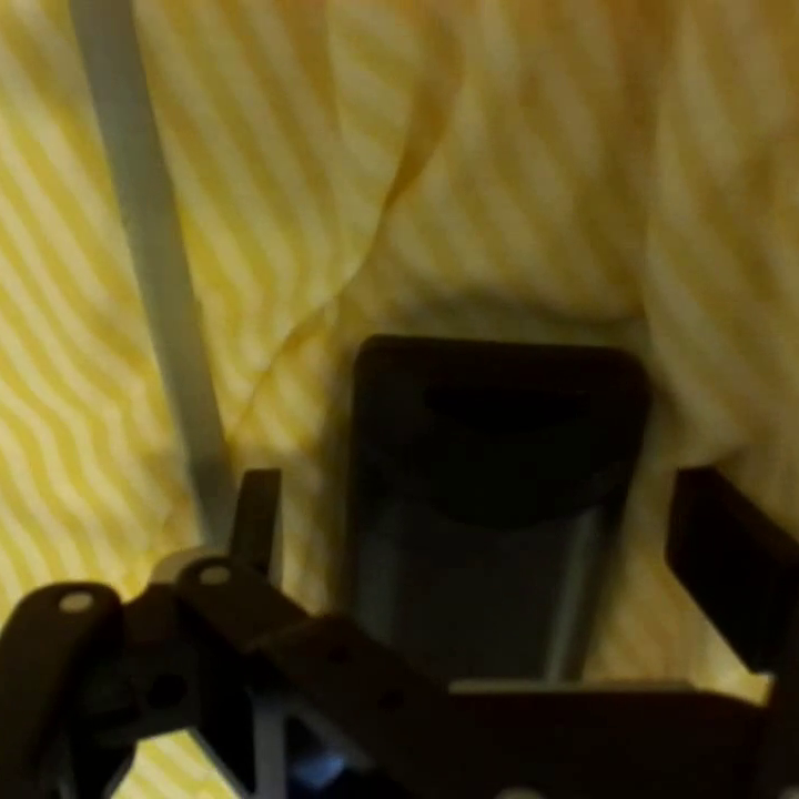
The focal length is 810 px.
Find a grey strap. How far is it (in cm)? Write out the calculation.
Position in the image: (169, 270)
Edge pixels: (136, 276), (187, 263)
Span in pixels = √((187 - 136)² + (276 - 263)²) = 53 px
Real span ≈ 1.0 cm
Distance from the camera = focal length × real span / span in pixels = 810 × 1.0 / 53 = 15.3 cm
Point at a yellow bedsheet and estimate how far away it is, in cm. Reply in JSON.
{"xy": [706, 181], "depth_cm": 12.9}
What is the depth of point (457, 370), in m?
0.152
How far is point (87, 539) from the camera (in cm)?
18.1
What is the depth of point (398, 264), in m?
0.150
